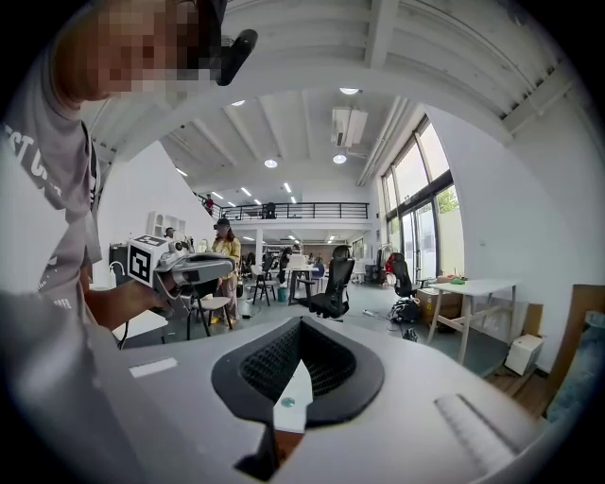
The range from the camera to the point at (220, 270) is 21.9 centimeters.
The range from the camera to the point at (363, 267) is 558.6 centimeters.
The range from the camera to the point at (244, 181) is 719.6 centimeters.
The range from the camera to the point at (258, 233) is 654.3 centimeters.
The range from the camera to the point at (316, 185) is 673.4 centimeters.
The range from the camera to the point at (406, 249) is 382.7 centimeters.
